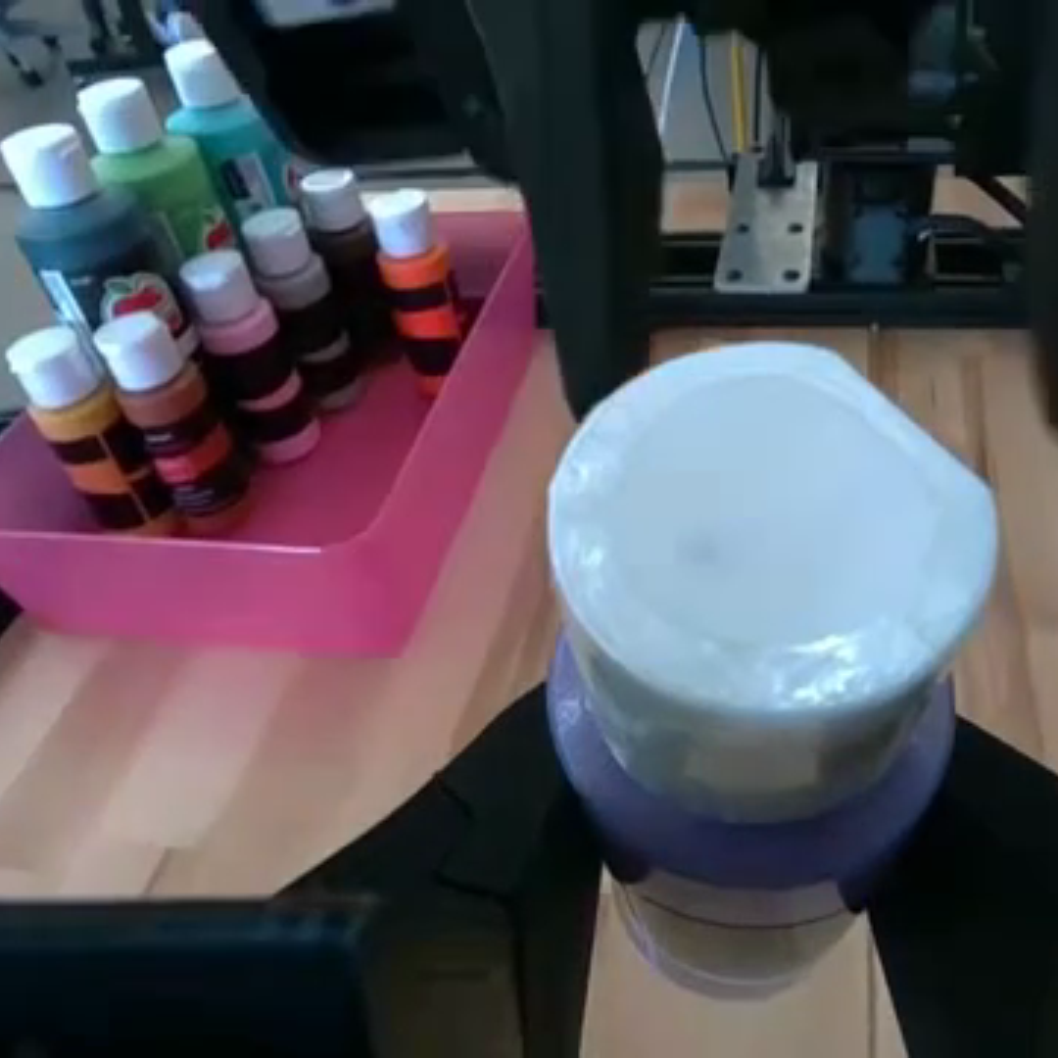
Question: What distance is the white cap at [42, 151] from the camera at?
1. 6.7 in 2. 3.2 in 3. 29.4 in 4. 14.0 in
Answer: 4

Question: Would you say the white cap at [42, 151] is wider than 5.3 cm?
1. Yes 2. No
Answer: 2

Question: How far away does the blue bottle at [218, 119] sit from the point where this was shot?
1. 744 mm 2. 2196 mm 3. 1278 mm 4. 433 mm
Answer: 4

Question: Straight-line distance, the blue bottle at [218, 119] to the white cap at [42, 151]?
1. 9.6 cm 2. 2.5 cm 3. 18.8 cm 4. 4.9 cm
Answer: 1

